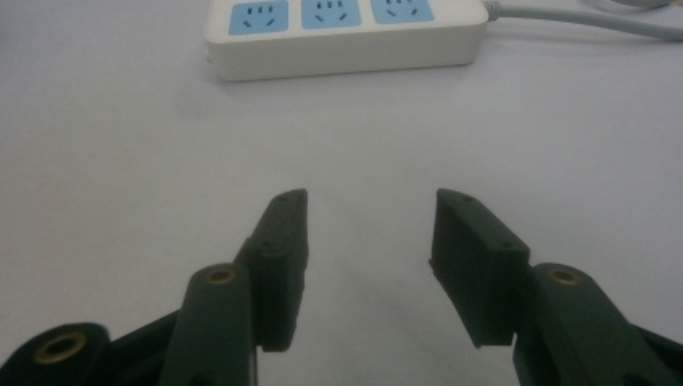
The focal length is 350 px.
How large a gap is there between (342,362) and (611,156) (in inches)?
6.70

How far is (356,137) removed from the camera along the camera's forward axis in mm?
192

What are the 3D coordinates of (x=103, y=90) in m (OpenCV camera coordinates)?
(-0.149, -0.064, 0.219)

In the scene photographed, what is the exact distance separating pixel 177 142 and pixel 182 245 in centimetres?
6.5

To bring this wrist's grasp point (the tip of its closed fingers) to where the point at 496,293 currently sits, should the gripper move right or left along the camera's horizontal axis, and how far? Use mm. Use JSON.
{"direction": "right", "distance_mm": 23}

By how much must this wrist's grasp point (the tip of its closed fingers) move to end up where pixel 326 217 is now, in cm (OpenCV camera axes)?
(-1.6, 0.5, 5.2)

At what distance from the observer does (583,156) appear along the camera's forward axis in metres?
0.181

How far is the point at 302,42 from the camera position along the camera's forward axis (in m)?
0.199

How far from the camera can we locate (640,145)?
7.25 inches

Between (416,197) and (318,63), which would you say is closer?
(416,197)

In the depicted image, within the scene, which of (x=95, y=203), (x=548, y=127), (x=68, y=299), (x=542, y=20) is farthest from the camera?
(x=542, y=20)

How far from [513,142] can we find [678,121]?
9.6cm

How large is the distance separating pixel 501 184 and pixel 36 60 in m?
0.308

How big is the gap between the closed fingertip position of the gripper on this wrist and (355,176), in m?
0.067

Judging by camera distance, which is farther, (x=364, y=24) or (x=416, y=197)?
(x=364, y=24)

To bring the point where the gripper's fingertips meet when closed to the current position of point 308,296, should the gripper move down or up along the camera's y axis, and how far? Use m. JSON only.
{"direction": "down", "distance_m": 0.036}

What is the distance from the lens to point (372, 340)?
0.442ft

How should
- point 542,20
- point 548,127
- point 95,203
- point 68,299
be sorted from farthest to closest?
point 542,20 > point 548,127 > point 95,203 > point 68,299

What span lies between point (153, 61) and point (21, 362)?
22.8 cm

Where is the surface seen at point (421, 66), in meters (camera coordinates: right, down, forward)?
(0.050, -0.079, 0.219)

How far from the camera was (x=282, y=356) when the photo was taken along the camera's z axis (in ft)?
0.434

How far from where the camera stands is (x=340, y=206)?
0.168m

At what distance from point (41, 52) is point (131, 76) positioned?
0.078m

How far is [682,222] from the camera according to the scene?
15.9cm

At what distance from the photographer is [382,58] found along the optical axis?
0.213 m

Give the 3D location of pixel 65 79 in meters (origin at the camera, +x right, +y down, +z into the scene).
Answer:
(-0.179, -0.074, 0.226)

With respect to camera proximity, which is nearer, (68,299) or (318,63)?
(68,299)
